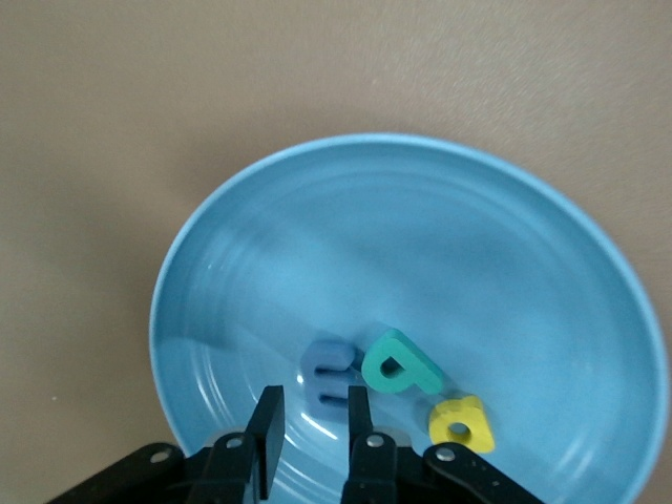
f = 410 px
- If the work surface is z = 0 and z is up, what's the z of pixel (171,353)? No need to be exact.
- 2 centimeters.
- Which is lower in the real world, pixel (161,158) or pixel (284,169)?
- Pixel (161,158).
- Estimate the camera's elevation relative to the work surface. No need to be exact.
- 16 centimeters.
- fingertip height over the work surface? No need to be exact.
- 3 centimeters.
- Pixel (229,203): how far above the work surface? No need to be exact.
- 2 centimeters.
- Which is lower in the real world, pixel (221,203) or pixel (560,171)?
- Pixel (560,171).
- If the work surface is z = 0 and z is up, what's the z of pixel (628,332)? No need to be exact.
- 2 centimeters.
